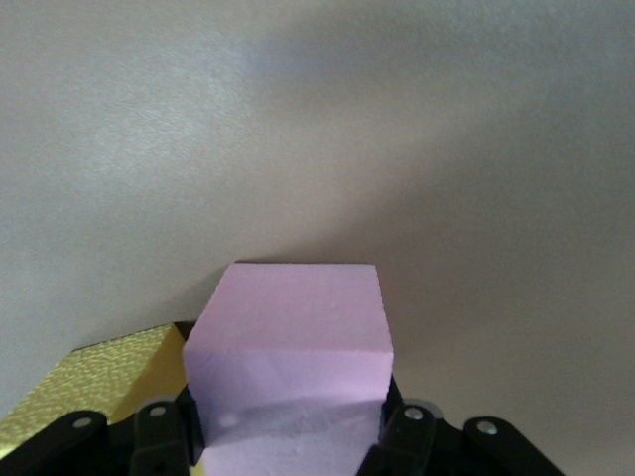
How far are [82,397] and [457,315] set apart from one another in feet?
0.53

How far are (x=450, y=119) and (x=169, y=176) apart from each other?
11.2 centimetres

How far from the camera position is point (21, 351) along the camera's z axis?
187 mm

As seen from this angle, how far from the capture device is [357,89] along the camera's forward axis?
14.1 cm

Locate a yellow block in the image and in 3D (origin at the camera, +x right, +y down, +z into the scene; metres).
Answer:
(98, 383), at (-0.090, 0.057, 0.154)

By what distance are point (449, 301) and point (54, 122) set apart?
0.588 ft

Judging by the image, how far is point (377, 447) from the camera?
0.09 metres

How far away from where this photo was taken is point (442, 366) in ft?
0.61

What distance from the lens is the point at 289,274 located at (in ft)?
0.51

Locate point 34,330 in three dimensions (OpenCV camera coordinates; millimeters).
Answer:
(-137, 43, 183)

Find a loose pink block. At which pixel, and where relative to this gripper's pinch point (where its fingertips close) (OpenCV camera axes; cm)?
(289, 337), offset (0.1, -3.3, -4.8)

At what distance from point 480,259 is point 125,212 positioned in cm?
15.2

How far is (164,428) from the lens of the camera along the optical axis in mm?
103

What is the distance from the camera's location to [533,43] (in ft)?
0.44

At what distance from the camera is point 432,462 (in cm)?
10.4

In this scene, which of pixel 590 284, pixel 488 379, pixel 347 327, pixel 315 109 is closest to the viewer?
pixel 347 327

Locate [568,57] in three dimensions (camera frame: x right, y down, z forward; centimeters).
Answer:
(8.8, -6.6, 13.6)

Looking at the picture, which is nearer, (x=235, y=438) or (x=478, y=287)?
(x=235, y=438)

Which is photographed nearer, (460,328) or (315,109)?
(315,109)
